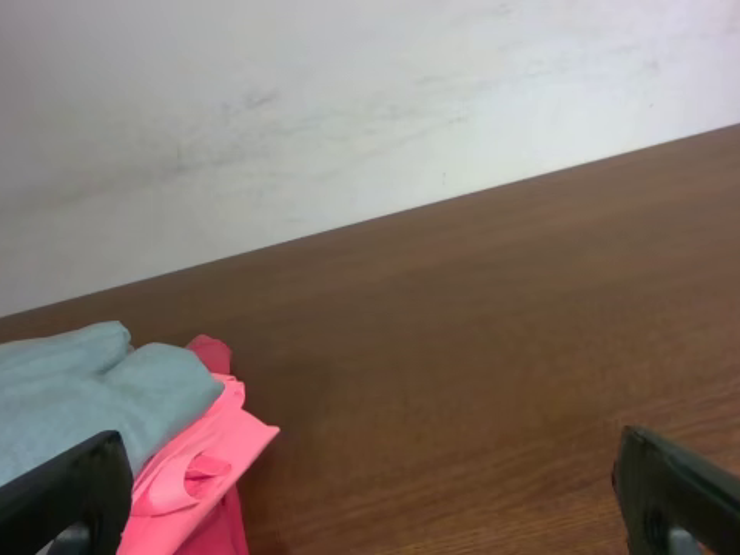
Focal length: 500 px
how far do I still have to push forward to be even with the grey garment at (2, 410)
113 mm
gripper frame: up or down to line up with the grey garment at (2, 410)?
Down
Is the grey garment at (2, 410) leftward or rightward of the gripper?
Left
